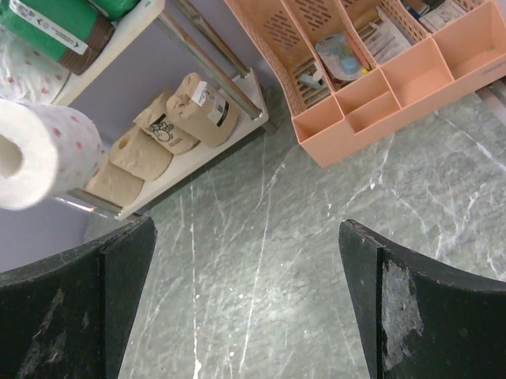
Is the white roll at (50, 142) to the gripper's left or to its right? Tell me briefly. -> Left, that's it.
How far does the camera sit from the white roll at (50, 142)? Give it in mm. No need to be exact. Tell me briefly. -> About 306 millimetres from the camera.
